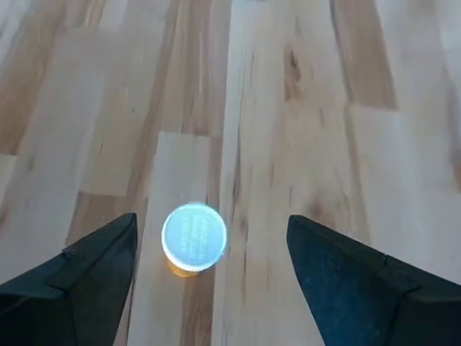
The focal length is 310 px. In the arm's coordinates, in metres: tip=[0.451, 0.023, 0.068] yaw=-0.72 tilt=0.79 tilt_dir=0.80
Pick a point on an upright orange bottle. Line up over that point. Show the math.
Upright orange bottle: pixel (193, 238)
Spot straight below the gripper: (213, 241)
Offset right in the image ≈ -0.008 m
Offset up in the image ≈ 0.001 m
Image right, in the arm's axes = (cos(yaw), sin(yaw)) = (cos(-0.72), sin(-0.72)) = (0.752, -0.659)
Image up, in the arm's axes = (-sin(yaw), cos(yaw)) = (0.659, 0.752)
Move = offset right × image right + offset up × image up = -0.008 × (0.752, -0.659) + 0.001 × (0.659, 0.752) = (-0.005, 0.006) m
New position = tip + move = (0.451, 0.023) + (-0.005, 0.006) = (0.446, 0.029) m
Distance to move = √((-0.005)² + 0.006²) = 0.008 m
Lined up already (within 0.02 m)? 0.008 < 0.02, so yes
